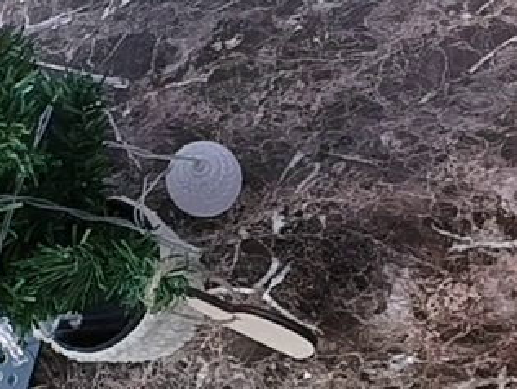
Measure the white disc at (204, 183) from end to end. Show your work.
Physical size ≈ 4.9 cm
Edges: (204, 141), (204, 216)
Apparent size = 216 - 141 = 75 px
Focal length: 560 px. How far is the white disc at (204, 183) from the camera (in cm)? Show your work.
Distance from the camera = focal length · physical size / apparent size = 560 · 4.9 / 75 = 36.6 cm
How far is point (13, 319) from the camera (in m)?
0.193
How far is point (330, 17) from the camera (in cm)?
41.4
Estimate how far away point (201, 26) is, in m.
0.478
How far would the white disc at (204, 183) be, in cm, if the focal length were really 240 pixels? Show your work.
Distance from the camera = focal length · physical size / apparent size = 240 · 4.9 / 75 = 15.7 cm
